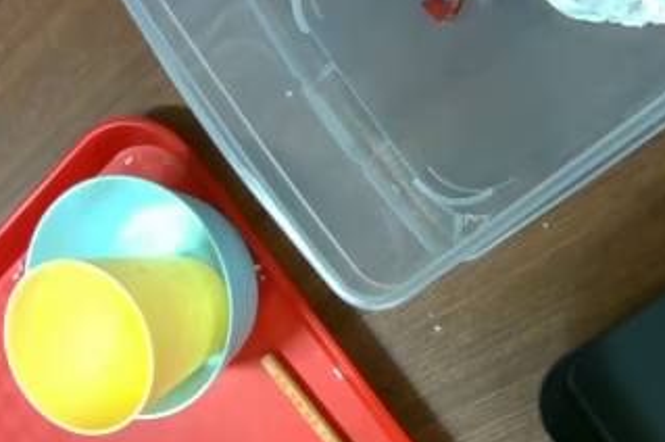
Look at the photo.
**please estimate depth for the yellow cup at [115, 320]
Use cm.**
The yellow cup at [115, 320] sits about 29.5 cm away.

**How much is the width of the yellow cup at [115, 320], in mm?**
I'd put it at 90 mm.

